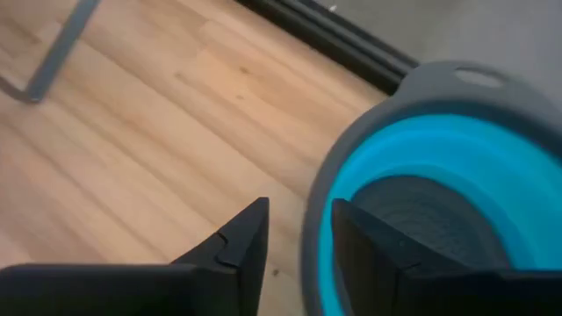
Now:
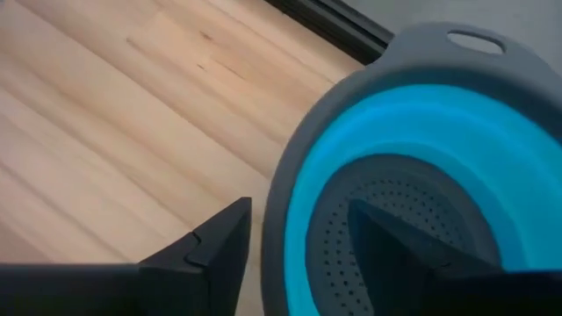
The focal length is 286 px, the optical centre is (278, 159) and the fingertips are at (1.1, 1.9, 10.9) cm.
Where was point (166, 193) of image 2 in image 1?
[208, 207]
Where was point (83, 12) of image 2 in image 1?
[139, 50]
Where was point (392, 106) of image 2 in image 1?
[412, 135]
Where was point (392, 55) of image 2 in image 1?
[408, 89]
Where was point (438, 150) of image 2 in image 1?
[451, 173]
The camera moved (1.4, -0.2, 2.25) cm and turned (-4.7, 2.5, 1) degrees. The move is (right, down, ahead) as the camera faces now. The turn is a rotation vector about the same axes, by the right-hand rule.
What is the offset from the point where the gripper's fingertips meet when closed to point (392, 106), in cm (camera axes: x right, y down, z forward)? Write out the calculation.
Match in image 1: (412, 135)
Lens distortion: small
With the camera's turn undone = (412, 135) rotated by (4.7, -2.5, -1) degrees = (398, 110)
Disparity in x = 398 − 392 = 6 px, too small to triangulate
Estimated depth ≈ 15.6 cm
Right of the camera = (x − centre x) × depth ÷ focal length = (392 − 278) × 15.6 ÷ 286 = 6.2 cm
Down from the camera = (y − centre y) × depth ÷ focal length = (106 − 159) × 15.6 ÷ 286 = -2.9 cm
From the fingertips = (right, down, depth) − fingertips = (6.2, -2.9, 15.6) − (1.1, 1.9, 10.9) = (5.1, -4.8, 4.7) cm
If I closed now, would that point be between the fingertips? no
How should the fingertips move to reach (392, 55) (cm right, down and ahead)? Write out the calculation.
Match in image 1: (408, 89)
Lens distortion: small
With the camera's turn undone = (408, 89) rotated by (4.7, -2.5, -1) degrees = (395, 63)
Disparity in y = 63 − 55 = 8 px, too small to triangulate
Estimated depth ≈ 14.0 cm
Right of the camera = (x − centre x) × depth ÷ focal length = (392 − 278) × 14.0 ÷ 286 = 5.6 cm
Down from the camera = (y − centre y) × depth ÷ focal length = (55 − 159) × 14.0 ÷ 286 = -5.1 cm
From the fingertips = (right, down, depth) − fingertips = (5.6, -5.1, 14.0) − (1.1, 1.9, 10.9) = (4.5, -7.0, 3.1) cm
If I closed now, would that point be between the fingertips? no
